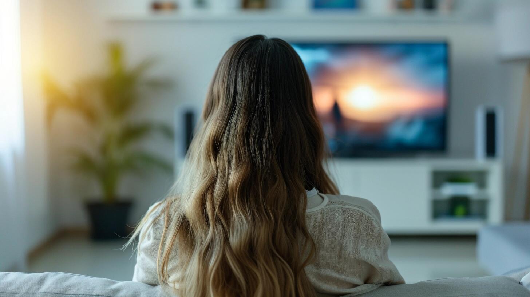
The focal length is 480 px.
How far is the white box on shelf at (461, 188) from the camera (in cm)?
366.4
